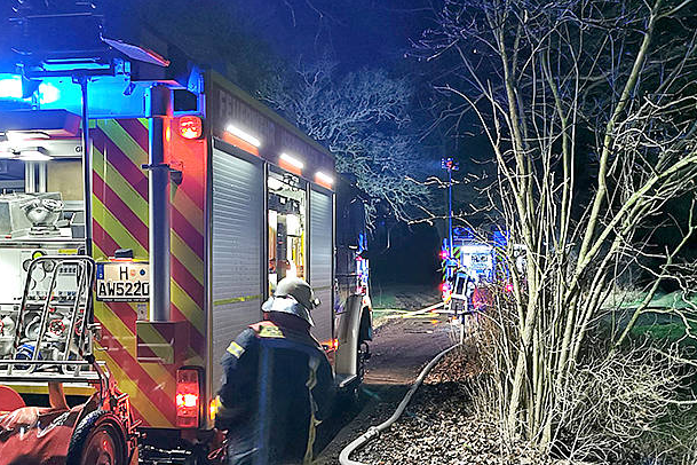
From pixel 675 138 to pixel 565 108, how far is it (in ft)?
5.56

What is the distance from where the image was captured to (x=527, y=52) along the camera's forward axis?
9.28 m

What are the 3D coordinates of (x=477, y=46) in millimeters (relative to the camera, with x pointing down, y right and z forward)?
(-2528, 1756, 11575)

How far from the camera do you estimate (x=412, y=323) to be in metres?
23.4

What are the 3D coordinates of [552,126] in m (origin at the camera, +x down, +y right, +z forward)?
(-0.79, 1.53, 6.40)

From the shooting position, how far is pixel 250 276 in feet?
21.7

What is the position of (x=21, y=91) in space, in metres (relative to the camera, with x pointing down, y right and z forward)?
(-0.96, -2.23, 5.66)

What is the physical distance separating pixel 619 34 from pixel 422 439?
3.69m

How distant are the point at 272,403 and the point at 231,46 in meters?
19.1

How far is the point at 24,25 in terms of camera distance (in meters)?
5.68

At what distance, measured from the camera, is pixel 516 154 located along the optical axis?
6514 millimetres

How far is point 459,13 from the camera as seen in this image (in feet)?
22.7

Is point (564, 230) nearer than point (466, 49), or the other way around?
point (564, 230)

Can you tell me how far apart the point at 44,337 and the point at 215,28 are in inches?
692

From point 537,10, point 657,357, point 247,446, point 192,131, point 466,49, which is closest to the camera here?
point 247,446

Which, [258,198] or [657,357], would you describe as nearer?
[258,198]

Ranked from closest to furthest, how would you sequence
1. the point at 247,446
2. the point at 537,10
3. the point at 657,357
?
the point at 247,446 < the point at 537,10 < the point at 657,357

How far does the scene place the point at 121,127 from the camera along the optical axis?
5617 millimetres

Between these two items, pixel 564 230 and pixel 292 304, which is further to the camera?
pixel 564 230

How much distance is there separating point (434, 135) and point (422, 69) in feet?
7.22

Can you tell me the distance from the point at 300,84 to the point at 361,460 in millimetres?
18396

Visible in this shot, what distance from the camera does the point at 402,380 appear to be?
38.8 ft

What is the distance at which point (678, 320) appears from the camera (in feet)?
56.4
